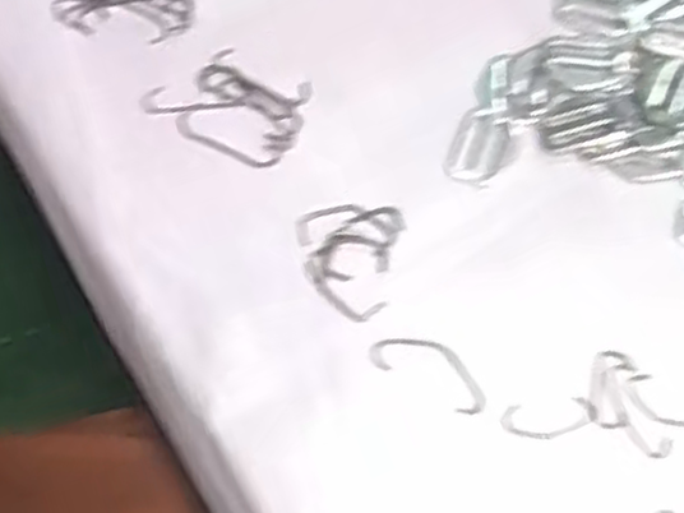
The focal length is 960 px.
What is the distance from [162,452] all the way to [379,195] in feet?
0.691

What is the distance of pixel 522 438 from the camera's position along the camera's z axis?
350 mm

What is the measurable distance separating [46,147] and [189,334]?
0.347 ft

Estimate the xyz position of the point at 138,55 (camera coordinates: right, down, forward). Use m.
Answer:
(-0.088, -0.087, 0.417)

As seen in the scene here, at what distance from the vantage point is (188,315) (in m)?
0.373

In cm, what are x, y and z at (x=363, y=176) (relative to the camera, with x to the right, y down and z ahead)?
(0.8, -3.2, 38.7)

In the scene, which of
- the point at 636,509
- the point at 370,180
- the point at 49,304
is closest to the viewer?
the point at 636,509

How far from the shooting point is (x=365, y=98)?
40.4cm

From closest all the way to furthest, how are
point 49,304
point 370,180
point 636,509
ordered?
point 636,509, point 370,180, point 49,304

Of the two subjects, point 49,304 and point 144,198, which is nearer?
point 144,198

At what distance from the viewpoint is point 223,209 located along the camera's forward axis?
389 mm

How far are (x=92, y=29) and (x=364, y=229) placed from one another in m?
0.153

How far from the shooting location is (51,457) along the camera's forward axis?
1.606 feet

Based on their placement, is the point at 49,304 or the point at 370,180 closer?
the point at 370,180

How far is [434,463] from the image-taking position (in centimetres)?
34.5

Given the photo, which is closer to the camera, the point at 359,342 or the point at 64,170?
the point at 359,342

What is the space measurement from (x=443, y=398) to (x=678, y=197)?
0.413 feet

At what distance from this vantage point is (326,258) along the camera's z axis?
14.88 inches

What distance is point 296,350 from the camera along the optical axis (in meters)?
0.361

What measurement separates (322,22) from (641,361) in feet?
0.642

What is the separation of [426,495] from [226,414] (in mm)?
78

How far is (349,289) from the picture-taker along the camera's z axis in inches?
14.70

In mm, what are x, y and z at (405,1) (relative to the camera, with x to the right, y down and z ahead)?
(28, -112, 421)
